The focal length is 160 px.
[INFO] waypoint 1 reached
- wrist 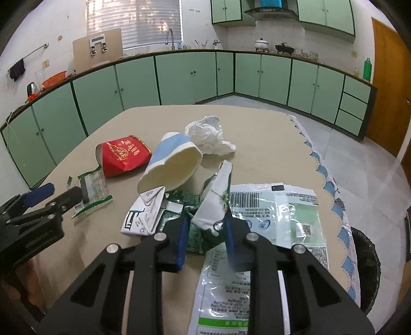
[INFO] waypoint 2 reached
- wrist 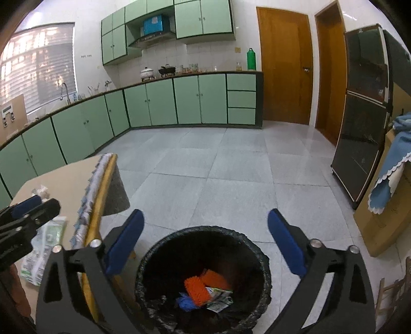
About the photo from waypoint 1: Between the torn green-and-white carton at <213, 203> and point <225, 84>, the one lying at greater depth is point <225, 84>.
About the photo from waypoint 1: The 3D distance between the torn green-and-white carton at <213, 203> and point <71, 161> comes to 13 inches.
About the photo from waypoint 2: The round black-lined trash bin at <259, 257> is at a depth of 13 inches.
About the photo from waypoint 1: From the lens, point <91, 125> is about 45 inches away.
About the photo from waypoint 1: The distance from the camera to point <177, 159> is 6 inches.
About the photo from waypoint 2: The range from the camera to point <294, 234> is 3 inches.
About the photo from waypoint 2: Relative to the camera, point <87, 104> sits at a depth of 57 inches.
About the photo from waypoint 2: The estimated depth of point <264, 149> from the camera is 58 inches.
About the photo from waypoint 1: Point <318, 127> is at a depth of 58 inches.
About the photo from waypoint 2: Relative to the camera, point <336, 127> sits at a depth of 64 inches.
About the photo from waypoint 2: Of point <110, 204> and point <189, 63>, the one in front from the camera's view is point <110, 204>.
